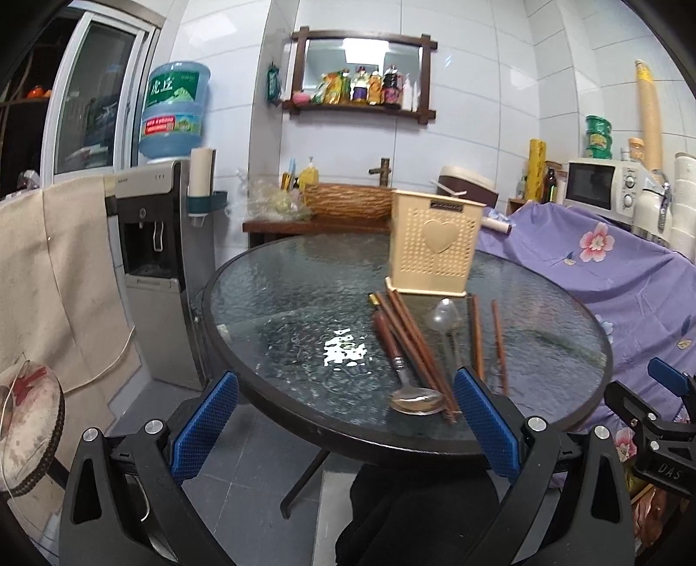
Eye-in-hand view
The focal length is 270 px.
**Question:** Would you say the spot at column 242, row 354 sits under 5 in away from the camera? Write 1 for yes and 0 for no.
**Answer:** 0

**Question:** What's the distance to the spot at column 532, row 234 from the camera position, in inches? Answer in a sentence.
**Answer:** The distance between the lens and the spot at column 532, row 234 is 35.0 in.

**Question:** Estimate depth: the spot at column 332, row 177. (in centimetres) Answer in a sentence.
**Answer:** The distance from the camera to the spot at column 332, row 177 is 128.3 cm.

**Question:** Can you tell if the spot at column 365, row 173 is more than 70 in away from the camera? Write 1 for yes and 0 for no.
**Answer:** 0

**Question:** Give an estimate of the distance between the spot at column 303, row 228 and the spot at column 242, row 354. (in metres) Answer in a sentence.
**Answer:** The spot at column 303, row 228 and the spot at column 242, row 354 are 0.747 m apart.

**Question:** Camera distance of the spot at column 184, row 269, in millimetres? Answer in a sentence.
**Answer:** Seen from the camera, the spot at column 184, row 269 lies at a depth of 819 mm.

